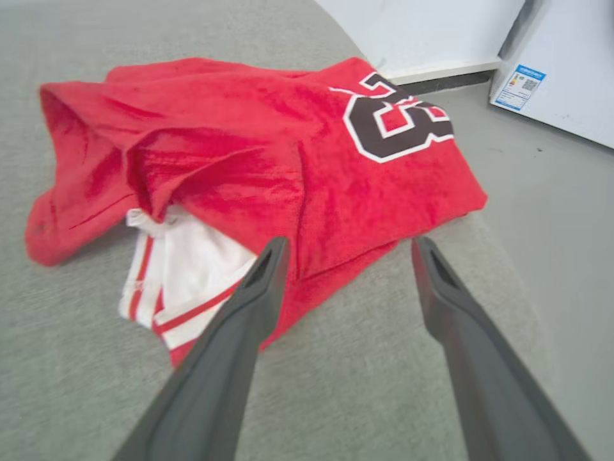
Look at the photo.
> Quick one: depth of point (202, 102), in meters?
It's about 0.185 m away.
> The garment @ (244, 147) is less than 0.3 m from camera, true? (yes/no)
yes
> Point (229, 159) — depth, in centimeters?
Somewhere near 16.4 cm.
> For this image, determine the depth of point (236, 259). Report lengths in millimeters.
It's 164 mm away.
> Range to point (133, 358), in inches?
Approximately 5.8 in.
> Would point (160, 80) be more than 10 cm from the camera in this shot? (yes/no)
yes
